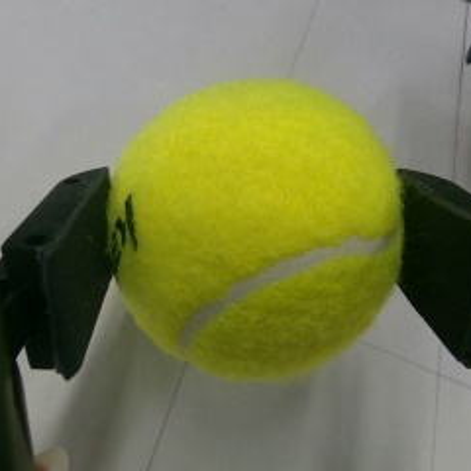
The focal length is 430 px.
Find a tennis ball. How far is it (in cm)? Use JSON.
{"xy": [256, 216], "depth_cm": 7.3}
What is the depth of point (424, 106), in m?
0.231
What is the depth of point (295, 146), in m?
0.077
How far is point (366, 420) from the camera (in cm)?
14.6
